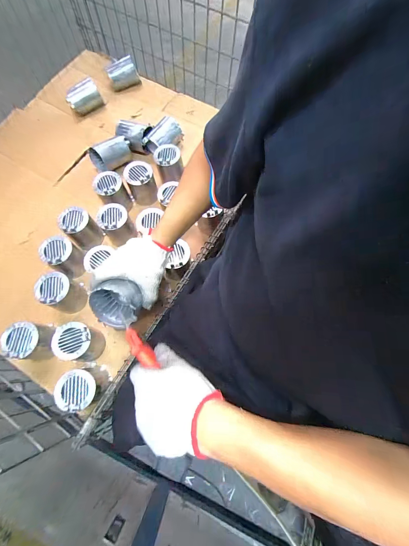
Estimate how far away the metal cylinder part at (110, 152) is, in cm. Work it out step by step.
Endpoints: (91, 162), (129, 147)
True size ≈ 14.4 cm
Size in pixels = √((129 - 91)² + (162 - 147)²) = 41 px
Focal length ≈ 250 px
Depth = focal length × true size / size in pixels = 250 × 14.4 / 41 = 87.8 cm
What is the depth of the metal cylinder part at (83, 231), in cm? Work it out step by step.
Endpoints: (64, 210), (97, 245)
True size ≈ 14.6 cm
Size in pixels = √((97 - 64)² + (245 - 210)²) = 48 px
Depth = focal length × true size / size in pixels = 250 × 14.6 / 48 = 76.0 cm
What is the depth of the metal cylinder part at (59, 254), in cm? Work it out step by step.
Endpoints: (45, 240), (81, 275)
True size ≈ 14.6 cm
Size in pixels = √((81 - 45)² + (275 - 240)²) = 50 px
Depth = focal length × true size / size in pixels = 250 × 14.6 / 50 = 73.0 cm
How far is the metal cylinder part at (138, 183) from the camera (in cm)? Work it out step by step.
Endpoints: (132, 161), (152, 204)
True size ≈ 15.5 cm
Size in pixels = √((152 - 132)² + (204 - 161)²) = 47 px
Depth = focal length × true size / size in pixels = 250 × 15.5 / 47 = 82.4 cm
